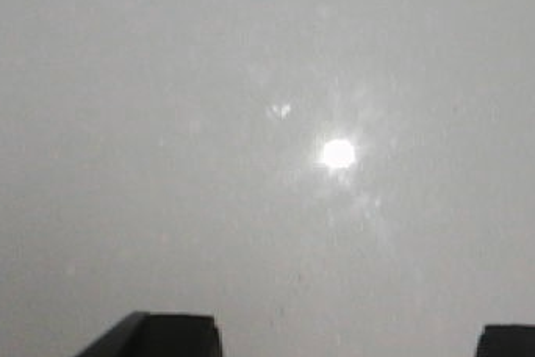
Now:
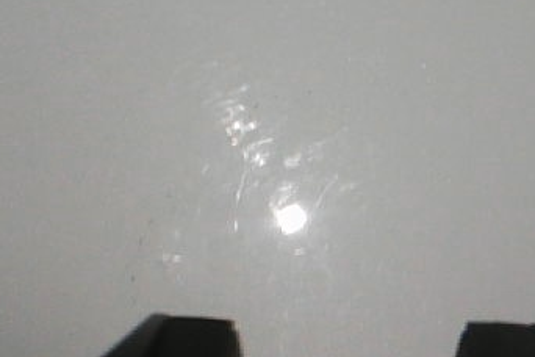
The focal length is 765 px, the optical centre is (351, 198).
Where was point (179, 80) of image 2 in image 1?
[207, 249]
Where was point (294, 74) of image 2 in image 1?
[343, 235]
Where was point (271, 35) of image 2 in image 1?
[312, 179]
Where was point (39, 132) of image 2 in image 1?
[51, 329]
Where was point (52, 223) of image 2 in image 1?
out of view
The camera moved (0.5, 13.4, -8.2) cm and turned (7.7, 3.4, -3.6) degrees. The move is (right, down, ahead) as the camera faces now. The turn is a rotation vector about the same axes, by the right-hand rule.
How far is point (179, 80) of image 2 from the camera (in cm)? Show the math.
Same point in image 1: (207, 249)
Lens distortion: small
Without the rotation = (207, 249) rotated by (-7.7, -3.4, 3.6) degrees = (150, 344)
Parallax in y = 344 − 80 = 264 px
Pixels from centre = 344 − 198 = 146 px
Depth = (focal length × move down − pixels from centre × move ahead) / parallax = (765 × 13.4 − 146 × (-8.2)) / 264 = (10251 − (-1197.2)) / 264 = 11448.2 / 264 = 43.4 cm
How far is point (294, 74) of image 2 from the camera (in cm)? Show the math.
Same point in image 1: (343, 235)
Lens distortion: small
Without the rotation = (343, 235) rotated by (-7.7, -3.4, 3.6) degrees = (291, 338)
Parallax in y = 338 − 74 = 264 px
Pixels from centre = 338 − 198 = 140 px
Depth = (focal length × move down − pixels from centre × move ahead) / parallax = (765 × 13.4 − 140 × (-8.2)) / 264 = (10251 − (-1148)) / 264 = 11399 / 264 = 43.2 cm
